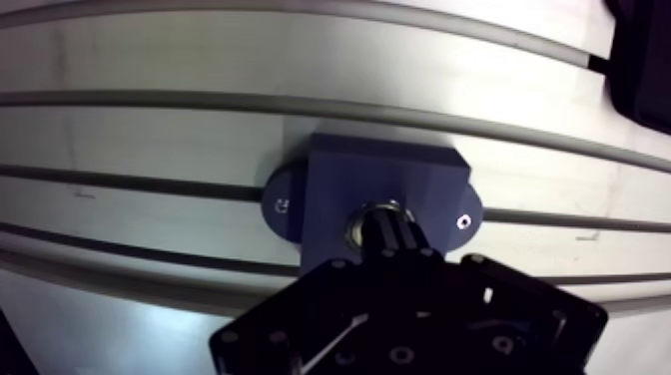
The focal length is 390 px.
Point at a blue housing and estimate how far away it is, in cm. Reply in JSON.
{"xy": [384, 168], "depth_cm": 16.9}
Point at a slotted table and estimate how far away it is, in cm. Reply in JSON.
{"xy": [150, 140], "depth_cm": 18.8}
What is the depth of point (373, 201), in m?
0.175
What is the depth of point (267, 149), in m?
0.190
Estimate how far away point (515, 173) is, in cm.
19.4
